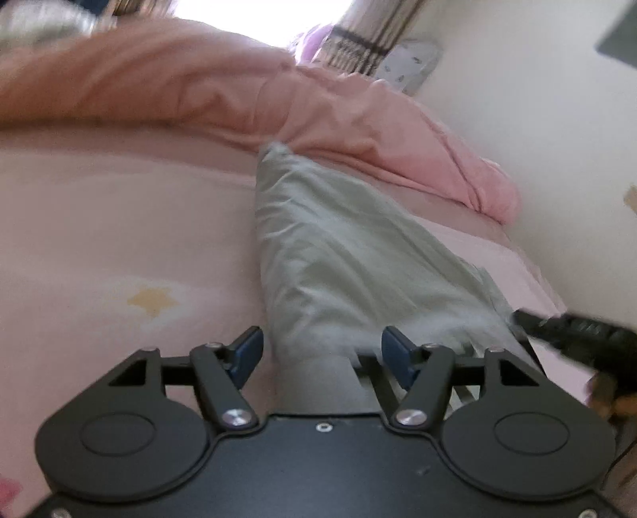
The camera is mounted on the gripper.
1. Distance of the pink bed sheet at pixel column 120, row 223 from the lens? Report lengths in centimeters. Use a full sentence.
The z-distance from the camera to the pink bed sheet at pixel column 120, row 223 is 18.8 cm.
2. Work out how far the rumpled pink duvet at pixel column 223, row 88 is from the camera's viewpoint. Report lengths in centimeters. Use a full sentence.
Along the camera's viewing axis, the rumpled pink duvet at pixel column 223, row 88 is 36.2 cm out.
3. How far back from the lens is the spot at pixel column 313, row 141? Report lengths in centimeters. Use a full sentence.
From the viewpoint of this photo, the spot at pixel column 313, row 141 is 45.2 cm away.
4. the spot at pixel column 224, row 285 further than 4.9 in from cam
yes
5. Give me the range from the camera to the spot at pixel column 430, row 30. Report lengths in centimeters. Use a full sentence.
From the lens, the spot at pixel column 430, row 30 is about 172.7 cm away.
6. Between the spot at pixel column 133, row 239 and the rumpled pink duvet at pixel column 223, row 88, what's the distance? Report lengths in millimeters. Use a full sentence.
The Euclidean distance from the spot at pixel column 133, row 239 to the rumpled pink duvet at pixel column 223, row 88 measures 295 mm.
